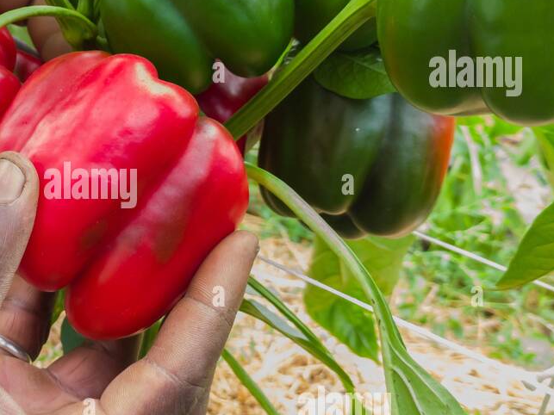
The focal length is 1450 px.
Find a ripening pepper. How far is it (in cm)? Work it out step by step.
Location: (120, 188)
Edges: (93, 52), (145, 327)
Size in the image = √((145 − 93)² + (327 − 52)²) = 280 px
Actual size ≈ 8.9 cm
Distance = focal length × actual size / size in the image = 1450 × 8.9 / 280 = 46.1 cm
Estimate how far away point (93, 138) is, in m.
0.446
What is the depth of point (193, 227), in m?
0.466
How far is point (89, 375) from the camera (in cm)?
50.7
